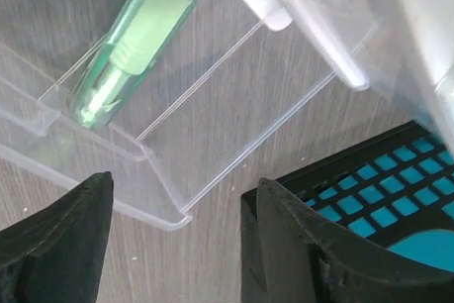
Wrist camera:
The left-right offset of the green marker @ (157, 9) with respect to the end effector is 1 centimetre left.
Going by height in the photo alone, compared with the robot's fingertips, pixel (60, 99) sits higher.
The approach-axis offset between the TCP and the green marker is 8 centimetres.
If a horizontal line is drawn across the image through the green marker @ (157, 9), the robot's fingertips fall below it.
